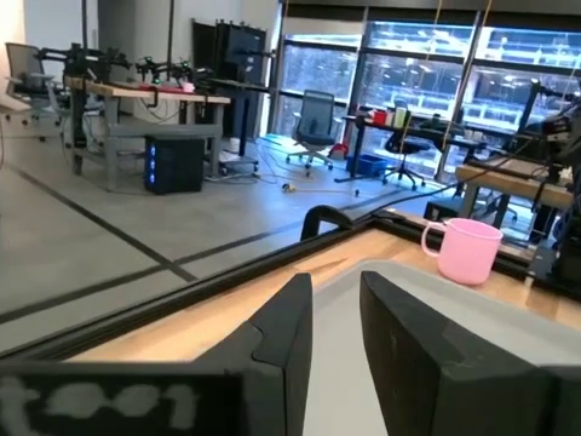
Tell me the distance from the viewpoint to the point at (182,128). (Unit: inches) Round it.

150 inches

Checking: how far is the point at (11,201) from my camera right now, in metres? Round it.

3.03 metres

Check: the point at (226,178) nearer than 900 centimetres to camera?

yes

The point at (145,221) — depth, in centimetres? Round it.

303 centimetres

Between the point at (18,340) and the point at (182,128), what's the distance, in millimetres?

2577 millimetres

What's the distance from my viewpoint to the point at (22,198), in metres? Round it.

3.11 metres

